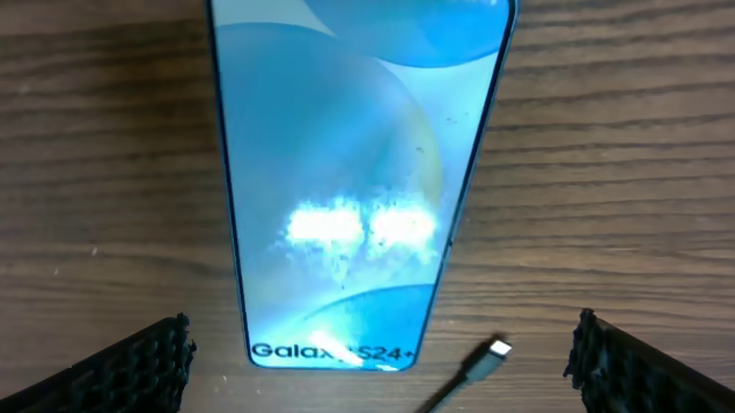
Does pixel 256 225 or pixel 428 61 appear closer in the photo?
pixel 428 61

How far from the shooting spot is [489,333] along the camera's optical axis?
176mm

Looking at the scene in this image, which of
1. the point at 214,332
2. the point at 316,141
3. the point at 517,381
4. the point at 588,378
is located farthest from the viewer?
the point at 517,381

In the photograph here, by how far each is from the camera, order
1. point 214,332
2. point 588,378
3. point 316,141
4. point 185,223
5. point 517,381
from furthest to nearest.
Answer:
point 517,381
point 214,332
point 185,223
point 316,141
point 588,378

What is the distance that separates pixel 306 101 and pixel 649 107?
0.106 meters

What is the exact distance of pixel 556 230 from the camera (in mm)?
143

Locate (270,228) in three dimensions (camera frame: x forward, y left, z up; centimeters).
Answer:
(12.3, 3.2, -0.7)

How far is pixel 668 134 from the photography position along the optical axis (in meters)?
0.122

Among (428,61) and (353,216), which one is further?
(353,216)

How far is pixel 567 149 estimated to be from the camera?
123 mm

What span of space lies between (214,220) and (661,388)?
128 mm

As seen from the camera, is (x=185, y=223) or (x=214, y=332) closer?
(x=185, y=223)

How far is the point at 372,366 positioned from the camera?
0.169 m

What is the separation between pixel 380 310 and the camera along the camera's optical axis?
0.484 feet

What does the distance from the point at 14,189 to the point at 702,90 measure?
219 mm

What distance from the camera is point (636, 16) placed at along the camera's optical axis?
10.1 cm

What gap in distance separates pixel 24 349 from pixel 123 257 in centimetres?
7.9

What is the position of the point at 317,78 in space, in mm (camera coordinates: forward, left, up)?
(97, 13, 33)

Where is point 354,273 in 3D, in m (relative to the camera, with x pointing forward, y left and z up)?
(0.135, 0.005, -0.024)

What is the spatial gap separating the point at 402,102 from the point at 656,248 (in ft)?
0.415

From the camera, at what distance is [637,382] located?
2.77 inches

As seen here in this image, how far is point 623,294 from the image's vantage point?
0.542 ft

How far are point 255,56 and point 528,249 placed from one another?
0.389ft
